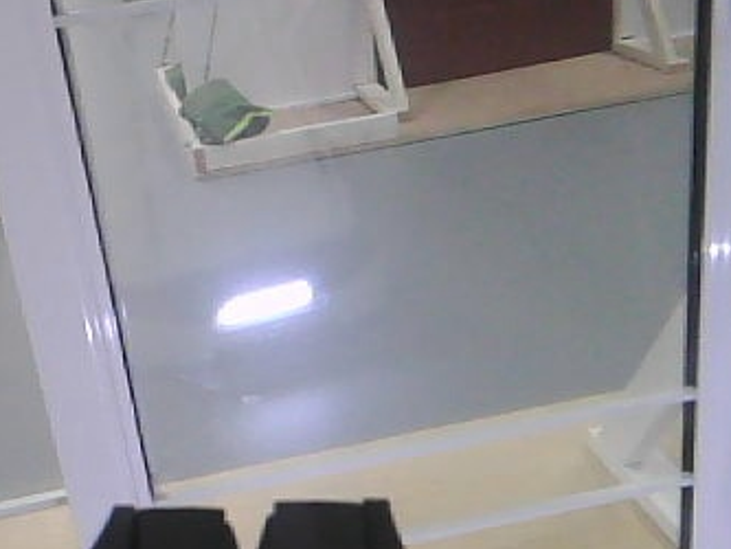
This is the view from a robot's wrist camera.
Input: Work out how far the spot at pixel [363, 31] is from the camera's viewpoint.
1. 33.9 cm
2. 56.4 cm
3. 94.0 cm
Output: 3.
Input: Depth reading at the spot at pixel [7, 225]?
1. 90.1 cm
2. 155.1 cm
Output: 1.
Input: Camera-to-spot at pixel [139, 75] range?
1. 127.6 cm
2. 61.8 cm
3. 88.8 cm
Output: 3.
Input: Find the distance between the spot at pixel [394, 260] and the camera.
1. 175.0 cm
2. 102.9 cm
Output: 2.
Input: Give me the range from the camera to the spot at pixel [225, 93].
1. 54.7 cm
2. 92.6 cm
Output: 2.
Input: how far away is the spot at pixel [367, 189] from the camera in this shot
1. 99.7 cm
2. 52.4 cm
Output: 1.
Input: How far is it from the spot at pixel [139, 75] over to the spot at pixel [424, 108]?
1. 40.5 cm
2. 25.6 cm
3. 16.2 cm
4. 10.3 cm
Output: 2.
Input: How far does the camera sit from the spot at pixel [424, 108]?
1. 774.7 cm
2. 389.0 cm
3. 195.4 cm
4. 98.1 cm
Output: 4.
